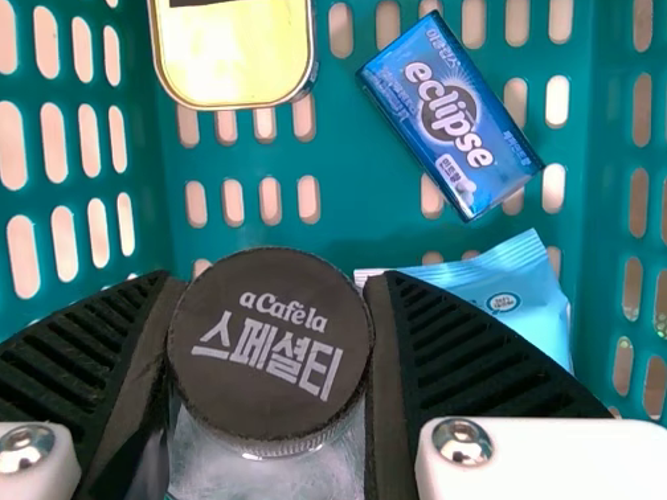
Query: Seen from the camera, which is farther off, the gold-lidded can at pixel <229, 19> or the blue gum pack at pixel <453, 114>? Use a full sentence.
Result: Between the blue gum pack at pixel <453, 114> and the gold-lidded can at pixel <229, 19>, the one that lies farther from the camera is the blue gum pack.
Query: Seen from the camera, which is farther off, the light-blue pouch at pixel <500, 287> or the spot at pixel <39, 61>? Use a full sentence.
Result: Between the spot at pixel <39, 61> and the light-blue pouch at pixel <500, 287>, the one that lies farther from the camera is the light-blue pouch at pixel <500, 287>.
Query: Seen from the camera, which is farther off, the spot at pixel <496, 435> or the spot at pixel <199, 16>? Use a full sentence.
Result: Between the spot at pixel <199, 16> and the spot at pixel <496, 435>, the one that lies farther from the camera is the spot at pixel <199, 16>.
